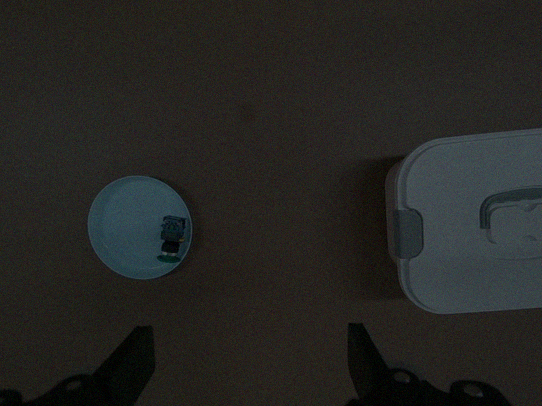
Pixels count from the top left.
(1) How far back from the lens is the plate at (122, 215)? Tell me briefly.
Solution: Looks like 58.9 centimeters.
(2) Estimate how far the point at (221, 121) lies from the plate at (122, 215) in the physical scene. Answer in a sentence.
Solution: I get 24.6 centimeters.
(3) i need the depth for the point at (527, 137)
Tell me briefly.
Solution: Close to 40.8 centimeters.
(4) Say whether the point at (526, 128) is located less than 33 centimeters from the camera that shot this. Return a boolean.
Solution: False
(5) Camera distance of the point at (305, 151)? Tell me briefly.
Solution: About 56.9 centimeters from the camera.
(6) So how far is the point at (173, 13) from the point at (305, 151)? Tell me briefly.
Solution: approx 32.1 centimeters
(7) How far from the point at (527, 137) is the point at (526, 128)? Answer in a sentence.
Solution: That's roughly 19.2 centimeters.
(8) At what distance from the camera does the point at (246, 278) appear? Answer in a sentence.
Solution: The point at (246, 278) sits about 60.0 centimeters away.
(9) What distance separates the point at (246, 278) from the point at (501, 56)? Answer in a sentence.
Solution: I get 57.8 centimeters.
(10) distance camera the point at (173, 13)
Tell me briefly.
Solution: Estimated at 54.7 centimeters.
